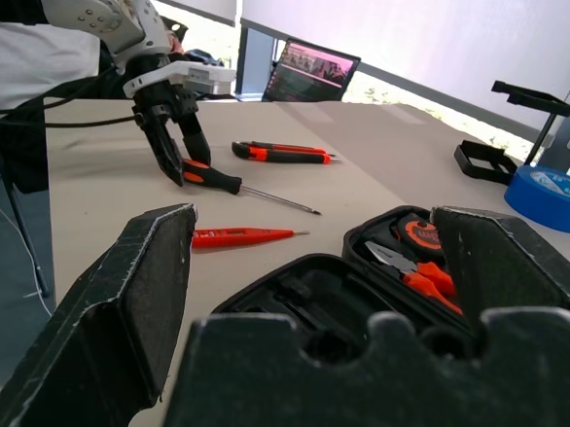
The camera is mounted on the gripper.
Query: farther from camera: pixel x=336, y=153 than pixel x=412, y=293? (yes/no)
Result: Yes
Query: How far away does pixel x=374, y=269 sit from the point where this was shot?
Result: 31.7 cm
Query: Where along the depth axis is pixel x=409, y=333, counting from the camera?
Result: 4.8 cm
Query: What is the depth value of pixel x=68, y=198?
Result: 37.8 cm
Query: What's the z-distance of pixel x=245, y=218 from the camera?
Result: 40.2 cm
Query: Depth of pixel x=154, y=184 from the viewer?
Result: 42.4 cm
